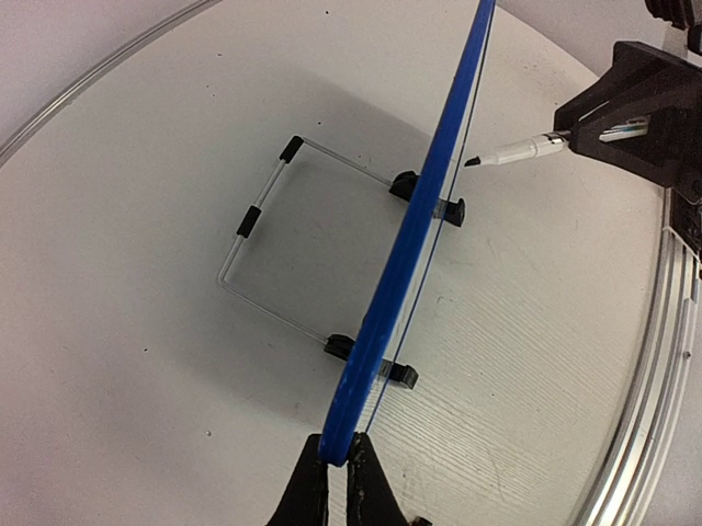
Of point (240, 367) and point (188, 24), which is a longer way from the camera?
point (188, 24)
Determine whether point (619, 346) is positioned at a distance of less than 200 millimeters from the camera. Reply YES or NO.
NO.
Depth of point (239, 228) from the viewer, in mm? A rough figure will do.
308
At what distance from the camera does point (568, 315) appear, in mm? A rough figure will do.
330
Which sits further from the lens, point (563, 56) or point (217, 427)?
point (563, 56)
